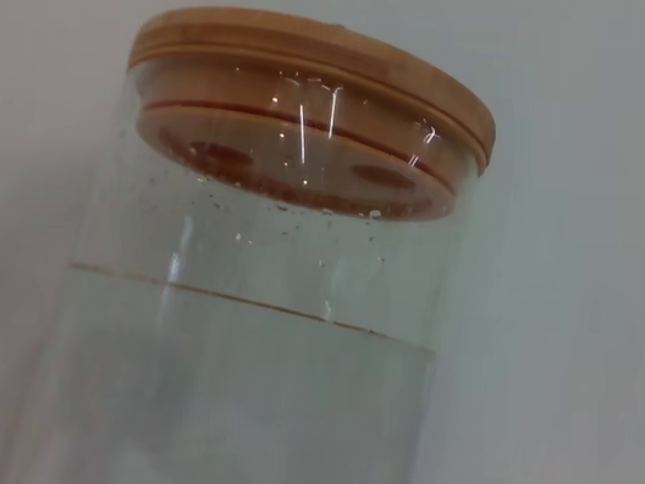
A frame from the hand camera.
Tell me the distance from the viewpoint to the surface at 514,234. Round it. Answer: Approx. 0.41 m.
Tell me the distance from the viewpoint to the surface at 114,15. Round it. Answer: Approx. 0.38 m.
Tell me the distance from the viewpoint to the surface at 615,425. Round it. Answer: Approx. 0.41 m.
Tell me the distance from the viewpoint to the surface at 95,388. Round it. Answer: Approx. 0.33 m.
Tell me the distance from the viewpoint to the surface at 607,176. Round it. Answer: Approx. 0.42 m.
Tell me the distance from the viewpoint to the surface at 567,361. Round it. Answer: Approx. 0.41 m.
